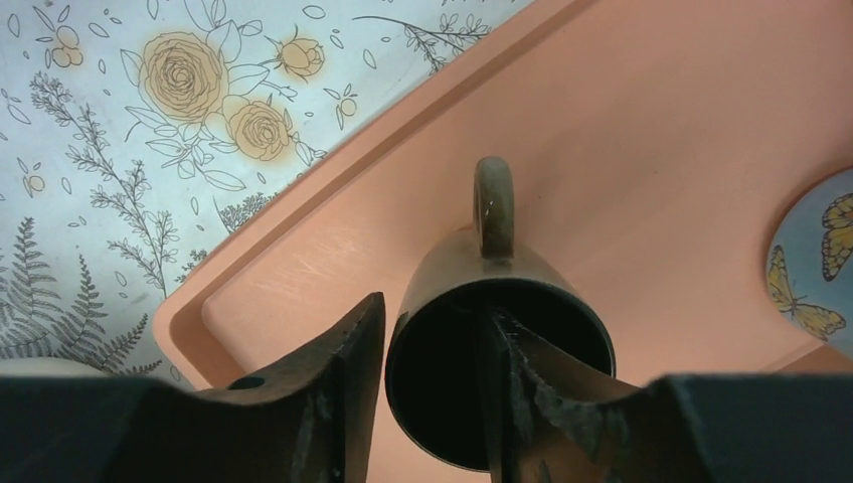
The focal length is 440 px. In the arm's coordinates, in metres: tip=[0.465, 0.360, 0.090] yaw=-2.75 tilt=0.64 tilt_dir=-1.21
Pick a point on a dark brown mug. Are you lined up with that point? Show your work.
Dark brown mug: at (483, 267)
Spot straight below the gripper: (427, 262)
Error right in the picture ≈ 0.016 m
Error up in the picture ≈ 0.016 m
Picture right, in the arm's axes = (cos(yaw), sin(yaw)) = (cos(-2.75), sin(-2.75)) = (-0.924, -0.382)
Picture up, in the arm's axes = (-sin(yaw), cos(yaw)) = (0.382, -0.924)
Move = error right × picture right + error up × picture up = 0.016 × (-0.924, -0.382) + 0.016 × (0.382, -0.924) = (-0.009, -0.021) m
Target = tip + move = (0.465, 0.360) + (-0.009, -0.021) = (0.456, 0.339) m
Distance to move = √((-0.009)² + (-0.021)²) = 0.023 m
Lined up (within 0.02 m)? 0.023 ≥ 0.02, so no
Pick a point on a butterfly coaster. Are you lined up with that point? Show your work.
Butterfly coaster: at (820, 257)
Spot straight below the gripper: (427, 262)
Error right in the picture ≈ 0.160 m
Error up in the picture ≈ 0.008 m
Picture right, in the arm's axes = (cos(yaw), sin(yaw)) = (cos(-2.75), sin(-2.75)) = (-0.924, -0.382)
Picture up, in the arm's axes = (-sin(yaw), cos(yaw)) = (0.382, -0.924)
Move = error right × picture right + error up × picture up = 0.160 × (-0.924, -0.382) + 0.008 × (0.382, -0.924) = (-0.145, -0.069) m
Target = tip + move = (0.465, 0.360) + (-0.145, -0.069) = (0.320, 0.291) m
Distance to move = √((-0.145)² + (-0.069)²) = 0.161 m
Lined up (within 0.02 m)? 0.161 ≥ 0.02, so no
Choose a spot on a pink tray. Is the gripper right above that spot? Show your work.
Pink tray: at (654, 151)
Spot straight below the gripper: (427, 262)
Error right in the picture ≈ 0.103 m
Error up in the picture ≈ 0.048 m
Picture right, in the arm's axes = (cos(yaw), sin(yaw)) = (cos(-2.75), sin(-2.75)) = (-0.924, -0.382)
Picture up, in the arm's axes = (-sin(yaw), cos(yaw)) = (0.382, -0.924)
Move = error right × picture right + error up × picture up = 0.103 × (-0.924, -0.382) + 0.048 × (0.382, -0.924) = (-0.077, -0.084) m
Target = tip + move = (0.465, 0.360) + (-0.077, -0.084) = (0.388, 0.276) m
Distance to move = √((-0.077)² + (-0.084)²) = 0.114 m
Lined up (within 0.02 m)? 0.114 ≥ 0.02, so no
